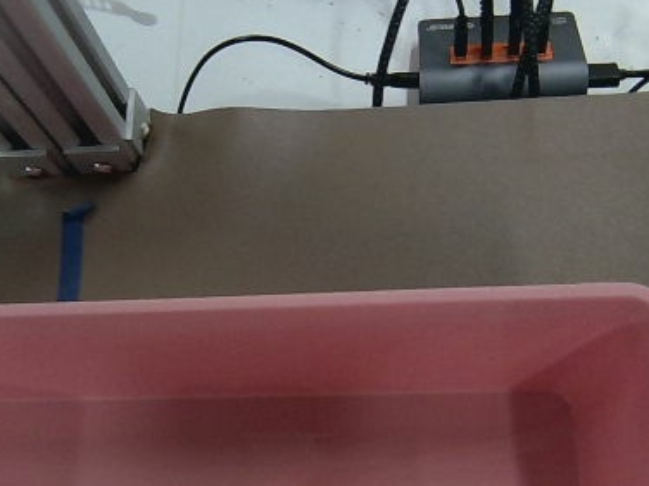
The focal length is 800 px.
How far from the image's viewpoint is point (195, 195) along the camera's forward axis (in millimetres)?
368

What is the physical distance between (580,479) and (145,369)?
17.1 centimetres

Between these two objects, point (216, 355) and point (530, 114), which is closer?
point (216, 355)

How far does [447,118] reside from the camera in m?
0.372

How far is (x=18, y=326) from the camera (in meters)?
0.254

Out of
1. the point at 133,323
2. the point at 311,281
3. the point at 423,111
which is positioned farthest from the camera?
the point at 423,111

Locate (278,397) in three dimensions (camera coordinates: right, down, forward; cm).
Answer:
(-1.9, 6.4, 32.9)

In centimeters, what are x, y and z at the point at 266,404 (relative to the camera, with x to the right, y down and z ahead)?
(-2.4, 6.7, 32.9)

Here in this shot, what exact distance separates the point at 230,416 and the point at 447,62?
0.252m

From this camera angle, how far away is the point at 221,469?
0.320 m

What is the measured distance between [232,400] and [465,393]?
0.096 metres

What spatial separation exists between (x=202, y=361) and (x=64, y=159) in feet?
0.443

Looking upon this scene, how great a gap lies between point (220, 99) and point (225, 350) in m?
0.273

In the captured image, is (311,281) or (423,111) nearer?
(311,281)

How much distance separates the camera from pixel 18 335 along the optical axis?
0.261 m

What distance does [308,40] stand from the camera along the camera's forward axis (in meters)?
0.523

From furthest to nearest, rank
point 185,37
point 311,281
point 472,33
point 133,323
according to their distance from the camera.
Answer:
1. point 185,37
2. point 472,33
3. point 311,281
4. point 133,323

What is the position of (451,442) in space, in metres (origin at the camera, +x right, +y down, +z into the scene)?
(0.051, 0.079, 0.316)

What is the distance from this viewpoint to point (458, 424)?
1.042 feet

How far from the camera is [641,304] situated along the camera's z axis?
0.752 ft

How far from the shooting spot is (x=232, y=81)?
20.34 inches

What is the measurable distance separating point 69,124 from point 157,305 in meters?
0.133

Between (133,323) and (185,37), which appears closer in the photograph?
(133,323)
